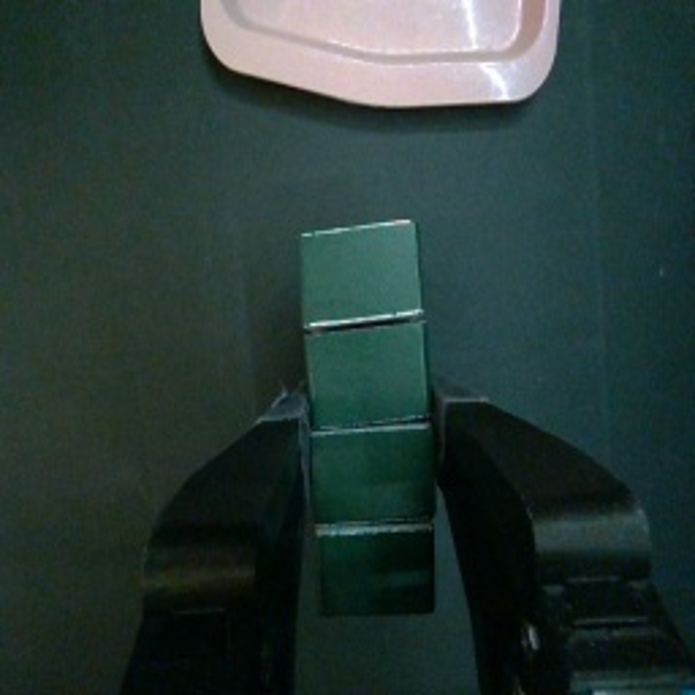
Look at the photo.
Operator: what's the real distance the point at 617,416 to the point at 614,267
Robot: Roughly 2.0 in.
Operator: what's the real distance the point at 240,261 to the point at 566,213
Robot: Roughly 5.7 in.
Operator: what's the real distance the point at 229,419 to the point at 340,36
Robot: Roughly 5.2 in.
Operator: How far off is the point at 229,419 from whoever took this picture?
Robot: Roughly 7.1 in.
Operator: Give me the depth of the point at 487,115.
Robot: Roughly 7.4 in.
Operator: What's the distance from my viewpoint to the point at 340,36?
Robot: Roughly 7.1 in.
